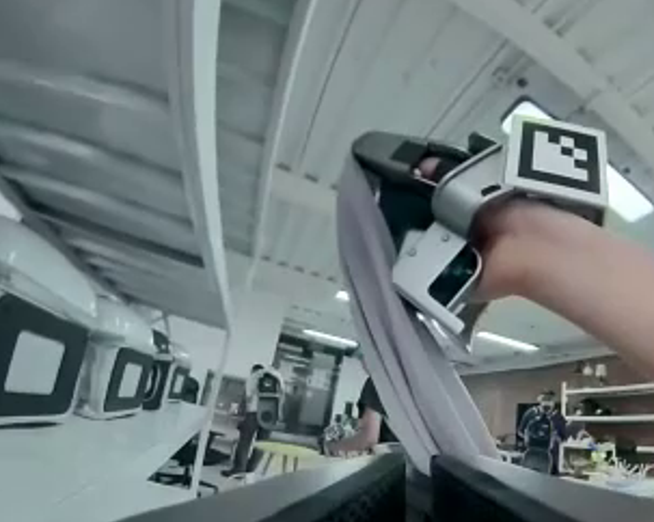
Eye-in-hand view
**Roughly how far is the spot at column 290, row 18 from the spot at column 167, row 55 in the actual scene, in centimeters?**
My estimate is 49.0 centimeters.

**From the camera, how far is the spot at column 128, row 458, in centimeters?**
Roughly 42.8 centimeters from the viewpoint.

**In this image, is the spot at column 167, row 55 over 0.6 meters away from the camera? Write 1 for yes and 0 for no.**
0

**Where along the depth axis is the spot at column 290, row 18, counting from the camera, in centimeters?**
I'd estimate 63.2 centimeters.

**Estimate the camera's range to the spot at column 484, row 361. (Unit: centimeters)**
The spot at column 484, row 361 sits about 460.0 centimeters away.

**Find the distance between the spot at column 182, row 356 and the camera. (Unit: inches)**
55.0 inches from the camera.

